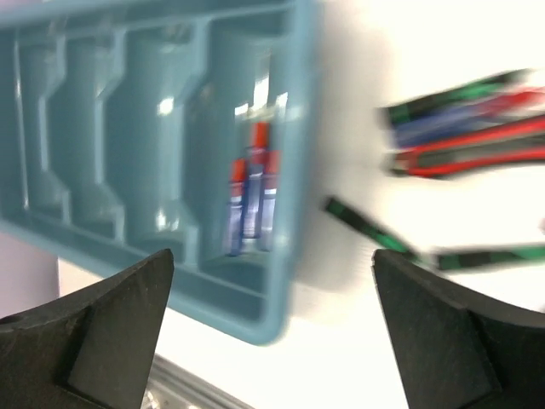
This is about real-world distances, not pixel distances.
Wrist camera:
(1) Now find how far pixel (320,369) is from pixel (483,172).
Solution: 247 millimetres
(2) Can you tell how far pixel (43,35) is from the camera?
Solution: 417 millimetres
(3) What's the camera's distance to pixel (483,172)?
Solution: 259 millimetres
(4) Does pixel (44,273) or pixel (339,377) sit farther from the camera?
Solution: Pixel (44,273)
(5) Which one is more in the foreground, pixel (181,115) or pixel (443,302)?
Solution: Pixel (443,302)
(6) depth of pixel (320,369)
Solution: 352 millimetres
